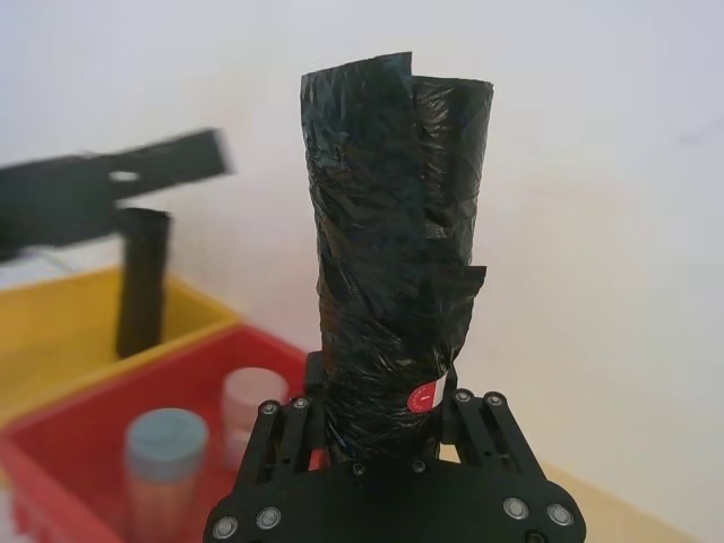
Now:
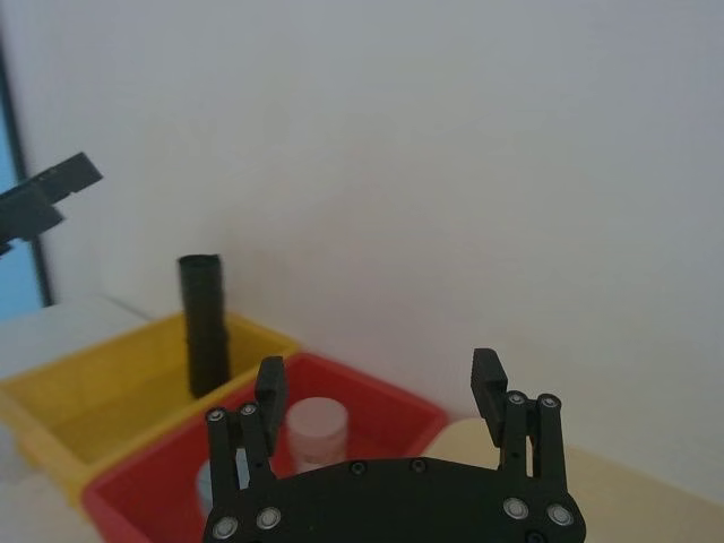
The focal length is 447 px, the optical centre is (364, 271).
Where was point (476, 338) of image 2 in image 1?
hidden
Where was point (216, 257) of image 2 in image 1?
[165, 214]
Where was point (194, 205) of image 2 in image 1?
hidden
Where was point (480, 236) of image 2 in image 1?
hidden
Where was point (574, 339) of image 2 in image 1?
[506, 338]
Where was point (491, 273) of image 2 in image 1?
hidden
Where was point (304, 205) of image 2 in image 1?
[267, 176]
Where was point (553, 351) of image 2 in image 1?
[486, 347]
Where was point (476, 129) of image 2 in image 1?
hidden
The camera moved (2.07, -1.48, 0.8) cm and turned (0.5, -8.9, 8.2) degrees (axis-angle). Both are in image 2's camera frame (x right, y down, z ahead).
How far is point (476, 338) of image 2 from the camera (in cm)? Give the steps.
Same point in image 1: hidden, so can't triangulate
Depth by eye: about 38.8 cm
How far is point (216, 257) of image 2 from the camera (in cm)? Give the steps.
Same point in image 1: (165, 214)
Lens distortion: small
With the camera's turn undone = (165, 214) rotated by (-0.5, 8.9, -8.2) degrees = (238, 244)
Shift in x = 238 - 216 = 22 px
Pixels from centre = 238 - 364 = -126 px
Depth = (focal length * move right - pixels from centre * move ahead) / shift = (447 * 2.07 - (-126) * 0.8) / 22 = (925.29 - (-100.8)) / 22 = 1026.09 / 22 = 46.6 cm
